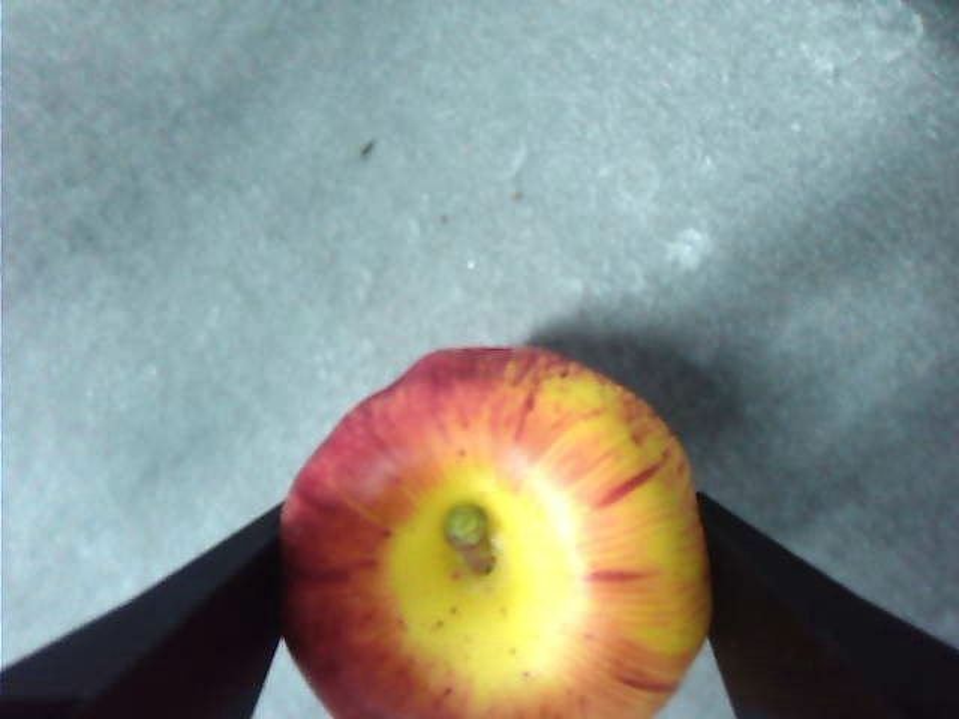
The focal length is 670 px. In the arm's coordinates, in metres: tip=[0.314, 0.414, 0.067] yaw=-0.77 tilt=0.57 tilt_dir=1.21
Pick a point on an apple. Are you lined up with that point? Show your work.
Apple: pixel (495, 534)
Going straight down, the gripper lands at: (496, 519)
Gap right in the picture ≈ 0.006 m
Gap up in the picture ≈ 0.001 m
Picture right, in the arm's axes = (cos(yaw), sin(yaw)) = (cos(-0.77), sin(-0.77)) = (0.718, -0.696)
Picture up, in the arm's axes = (-sin(yaw), cos(yaw)) = (0.696, 0.718)
Move = gap right × picture right + gap up × picture up = 0.006 × (0.718, -0.696) + 0.001 × (0.696, 0.718) = (0.005, -0.003) m
Target = tip + move = (0.314, 0.414) + (0.005, -0.003) = (0.319, 0.411) m
Distance to move = √(0.005² + (-0.003)²) = 0.006 m
Lined up (within 0.02 m)? 0.006 < 0.02, so yes
